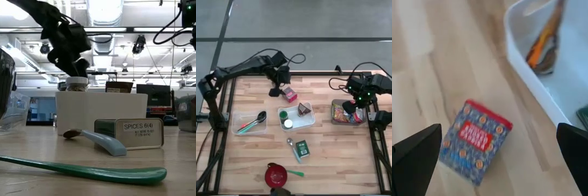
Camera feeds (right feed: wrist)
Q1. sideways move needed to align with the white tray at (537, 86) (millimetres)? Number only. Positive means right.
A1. 55

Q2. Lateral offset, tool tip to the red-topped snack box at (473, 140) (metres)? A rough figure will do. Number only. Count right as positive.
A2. -0.02

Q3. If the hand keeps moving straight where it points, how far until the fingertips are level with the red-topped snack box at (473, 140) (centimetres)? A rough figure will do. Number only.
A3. 8

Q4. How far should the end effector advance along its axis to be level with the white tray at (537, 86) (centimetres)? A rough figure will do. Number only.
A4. 11

